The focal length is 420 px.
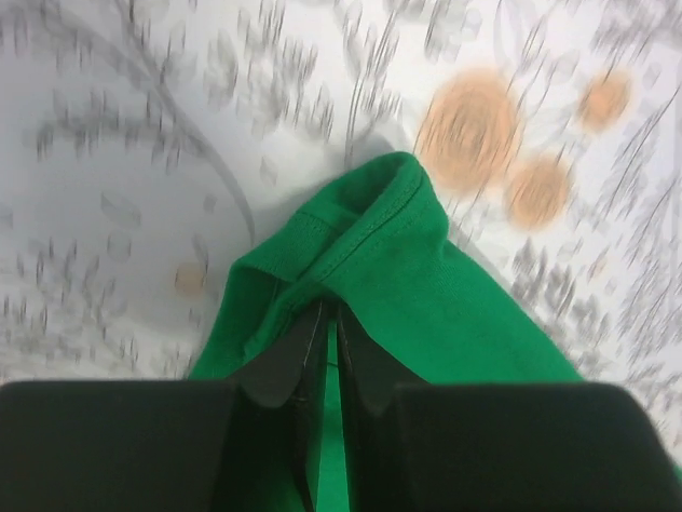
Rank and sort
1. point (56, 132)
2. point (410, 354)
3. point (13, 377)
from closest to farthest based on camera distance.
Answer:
point (56, 132) → point (13, 377) → point (410, 354)

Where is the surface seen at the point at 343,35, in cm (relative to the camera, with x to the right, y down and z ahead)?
(0.1, -6.1, 11.7)

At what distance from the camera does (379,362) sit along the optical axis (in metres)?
0.09

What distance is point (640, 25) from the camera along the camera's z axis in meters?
0.14

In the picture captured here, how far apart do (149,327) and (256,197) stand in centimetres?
5.5

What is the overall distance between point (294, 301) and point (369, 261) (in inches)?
1.12

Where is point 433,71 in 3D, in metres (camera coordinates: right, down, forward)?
(0.028, -0.056, 0.129)

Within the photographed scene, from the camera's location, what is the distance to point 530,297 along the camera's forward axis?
0.603 feet

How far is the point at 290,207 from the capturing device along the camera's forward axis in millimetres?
133

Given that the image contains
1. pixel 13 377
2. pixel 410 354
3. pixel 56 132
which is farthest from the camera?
pixel 410 354

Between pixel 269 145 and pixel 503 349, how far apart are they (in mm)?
138

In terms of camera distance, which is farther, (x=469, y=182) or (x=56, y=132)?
(x=469, y=182)

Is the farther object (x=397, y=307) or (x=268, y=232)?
(x=397, y=307)

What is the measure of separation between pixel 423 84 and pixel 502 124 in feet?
0.11

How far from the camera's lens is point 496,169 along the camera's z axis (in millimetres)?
151

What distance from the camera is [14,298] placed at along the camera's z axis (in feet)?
0.39

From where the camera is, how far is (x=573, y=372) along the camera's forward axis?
0.21m

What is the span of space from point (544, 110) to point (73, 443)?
0.528ft

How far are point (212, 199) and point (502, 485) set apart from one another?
0.11m

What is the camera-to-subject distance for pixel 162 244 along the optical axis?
12.5 centimetres

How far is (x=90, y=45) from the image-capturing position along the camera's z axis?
0.10 meters

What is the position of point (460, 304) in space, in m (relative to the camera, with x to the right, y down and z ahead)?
(0.048, 0.020, 0.173)

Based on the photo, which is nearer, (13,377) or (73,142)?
(73,142)
